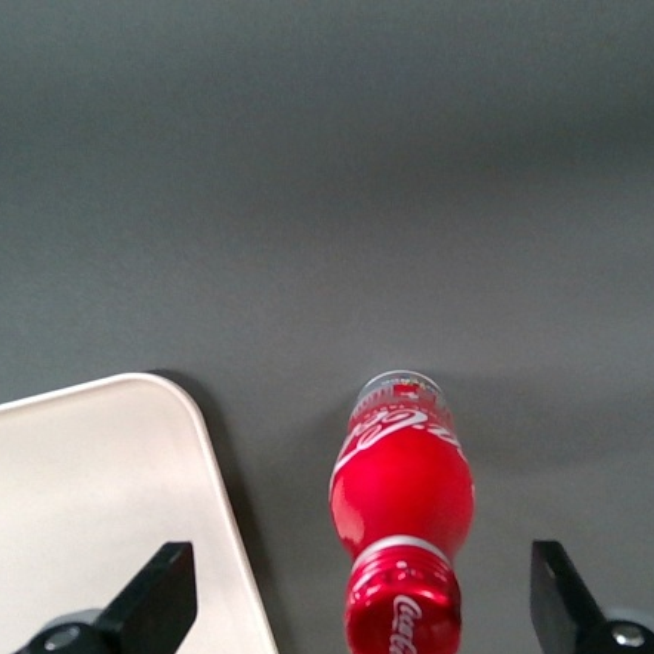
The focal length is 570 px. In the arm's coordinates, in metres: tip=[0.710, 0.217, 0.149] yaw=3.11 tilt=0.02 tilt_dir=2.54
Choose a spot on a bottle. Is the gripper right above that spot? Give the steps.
Bottle: at (404, 505)
Spot straight below the gripper: (357, 551)
Gap right in the image: about 0.014 m
Gap up in the image: about 0.009 m
Image right, in the arm's axes = (cos(yaw), sin(yaw)) = (cos(3.11), sin(3.11)) = (-1.000, 0.032)
Image up, in the arm's axes = (-sin(yaw), cos(yaw)) = (-0.032, -1.000)
Move = gap right * image right + gap up * image up = 0.014 * (-1.000, 0.032) + 0.009 * (-0.032, -1.000) = (-0.014, -0.009) m
New position = tip + move = (0.710, 0.217) + (-0.014, -0.009) = (0.696, 0.208) m
Distance to move = sqrt((-0.014)^2 + (-0.009)^2) = 0.017 m
Lined up (within 0.02 m)? 0.017 < 0.02, so yes
